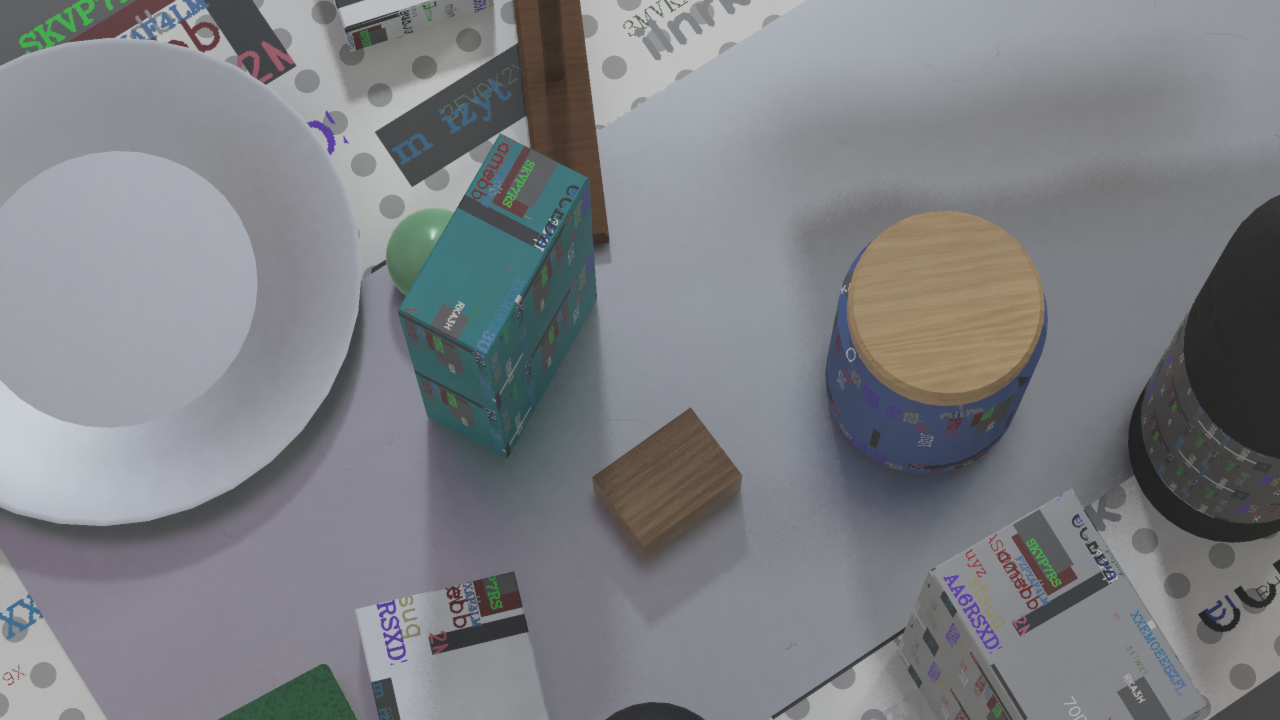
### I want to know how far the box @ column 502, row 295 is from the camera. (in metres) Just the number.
1.26

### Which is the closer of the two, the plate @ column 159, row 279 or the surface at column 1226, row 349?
surface at column 1226, row 349

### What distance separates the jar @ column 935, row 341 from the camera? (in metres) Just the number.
1.30

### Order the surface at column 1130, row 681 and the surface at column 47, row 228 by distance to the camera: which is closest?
surface at column 1130, row 681

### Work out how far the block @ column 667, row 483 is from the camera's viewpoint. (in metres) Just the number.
1.38

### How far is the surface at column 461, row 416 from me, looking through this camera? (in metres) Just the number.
1.38

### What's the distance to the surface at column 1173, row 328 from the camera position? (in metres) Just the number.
1.43

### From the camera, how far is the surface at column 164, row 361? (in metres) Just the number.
1.43

